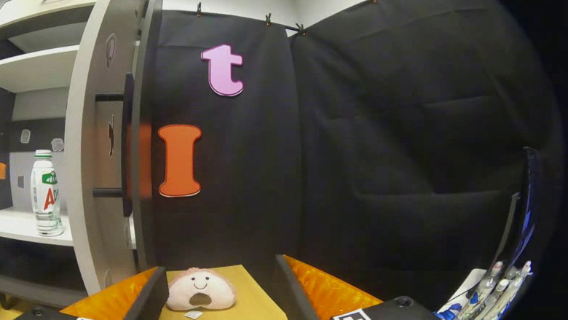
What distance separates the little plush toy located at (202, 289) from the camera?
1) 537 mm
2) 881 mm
1
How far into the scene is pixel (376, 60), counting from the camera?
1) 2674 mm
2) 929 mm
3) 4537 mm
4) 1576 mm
2
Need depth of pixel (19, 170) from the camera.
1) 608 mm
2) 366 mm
2
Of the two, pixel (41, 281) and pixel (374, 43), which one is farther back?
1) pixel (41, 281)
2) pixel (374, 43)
2
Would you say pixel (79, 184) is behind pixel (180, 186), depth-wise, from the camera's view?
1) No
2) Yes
1
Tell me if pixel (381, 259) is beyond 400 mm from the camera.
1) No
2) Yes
2
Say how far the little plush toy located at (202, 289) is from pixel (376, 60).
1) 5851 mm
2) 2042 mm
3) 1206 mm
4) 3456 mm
3
